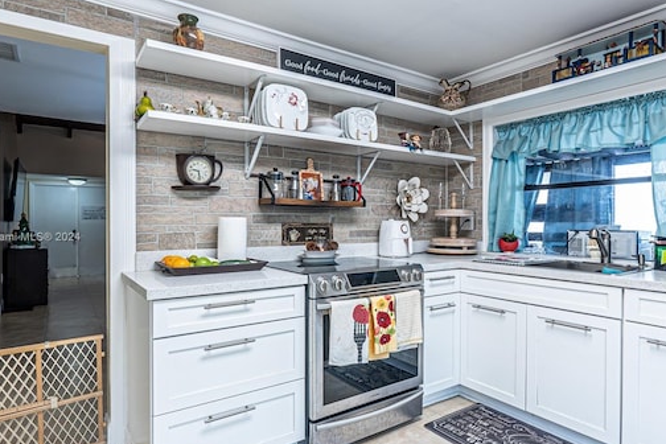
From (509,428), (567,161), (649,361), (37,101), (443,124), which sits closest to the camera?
(649,361)

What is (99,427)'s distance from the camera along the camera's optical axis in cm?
216

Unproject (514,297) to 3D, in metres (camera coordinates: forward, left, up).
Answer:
(2.41, -1.07, -0.45)

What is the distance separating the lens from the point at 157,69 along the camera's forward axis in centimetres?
230

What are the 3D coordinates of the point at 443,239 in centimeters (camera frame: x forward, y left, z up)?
(324, -87, -14)

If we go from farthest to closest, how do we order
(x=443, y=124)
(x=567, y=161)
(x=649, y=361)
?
1. (x=443, y=124)
2. (x=567, y=161)
3. (x=649, y=361)

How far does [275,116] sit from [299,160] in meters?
0.46

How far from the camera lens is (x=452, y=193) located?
3.55 m

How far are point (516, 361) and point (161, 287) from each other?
200cm

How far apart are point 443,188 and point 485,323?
4.65ft

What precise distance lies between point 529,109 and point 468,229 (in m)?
1.03

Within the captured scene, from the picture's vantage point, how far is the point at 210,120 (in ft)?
7.03

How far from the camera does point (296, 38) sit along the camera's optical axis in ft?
8.88

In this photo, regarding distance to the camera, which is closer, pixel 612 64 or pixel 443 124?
pixel 612 64

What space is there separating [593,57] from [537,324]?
173cm

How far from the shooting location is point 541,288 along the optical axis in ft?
7.51

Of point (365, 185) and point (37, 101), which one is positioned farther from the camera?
point (37, 101)

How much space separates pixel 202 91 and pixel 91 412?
203 cm

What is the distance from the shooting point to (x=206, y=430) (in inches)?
68.8

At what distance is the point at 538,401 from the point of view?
7.50ft

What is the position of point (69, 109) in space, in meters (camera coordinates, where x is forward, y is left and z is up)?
(4.84, 3.05, 1.30)

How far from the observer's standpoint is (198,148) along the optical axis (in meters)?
2.43

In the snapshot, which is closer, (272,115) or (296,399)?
(296,399)
